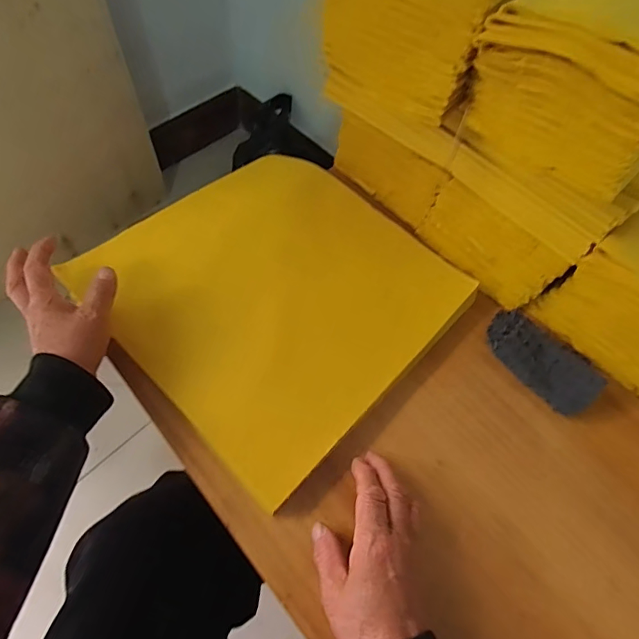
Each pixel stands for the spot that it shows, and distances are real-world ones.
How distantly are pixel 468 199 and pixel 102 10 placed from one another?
0.70 m

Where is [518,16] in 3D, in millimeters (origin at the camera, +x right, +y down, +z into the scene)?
(133, -201, 300)

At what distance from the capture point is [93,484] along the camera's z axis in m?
0.80

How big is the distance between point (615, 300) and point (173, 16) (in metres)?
0.97

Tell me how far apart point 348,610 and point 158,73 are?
3.423 feet

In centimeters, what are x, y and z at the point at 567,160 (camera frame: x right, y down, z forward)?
(18.5, -11.9, 33.7)

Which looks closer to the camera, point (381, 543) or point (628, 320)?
point (381, 543)

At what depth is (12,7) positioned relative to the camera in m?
0.66

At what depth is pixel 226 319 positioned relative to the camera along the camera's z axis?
0.43m

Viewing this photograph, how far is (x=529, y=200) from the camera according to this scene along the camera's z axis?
40.2 cm

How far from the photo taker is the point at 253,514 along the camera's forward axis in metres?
0.37

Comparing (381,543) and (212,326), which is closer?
(381,543)

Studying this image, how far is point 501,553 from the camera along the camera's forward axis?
37.5cm

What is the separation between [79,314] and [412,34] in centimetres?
34.8

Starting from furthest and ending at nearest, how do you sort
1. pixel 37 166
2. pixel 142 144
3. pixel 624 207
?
pixel 142 144 → pixel 37 166 → pixel 624 207

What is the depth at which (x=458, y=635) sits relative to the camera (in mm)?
344

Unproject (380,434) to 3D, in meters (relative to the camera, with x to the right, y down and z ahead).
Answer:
(0.056, 0.106, 0.413)

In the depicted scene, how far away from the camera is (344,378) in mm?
413

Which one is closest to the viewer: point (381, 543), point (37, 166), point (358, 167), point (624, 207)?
point (381, 543)

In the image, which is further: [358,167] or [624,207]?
[358,167]

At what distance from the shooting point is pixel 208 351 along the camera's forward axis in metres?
0.42

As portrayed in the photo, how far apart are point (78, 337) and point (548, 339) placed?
424 millimetres

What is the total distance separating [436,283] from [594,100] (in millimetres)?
209
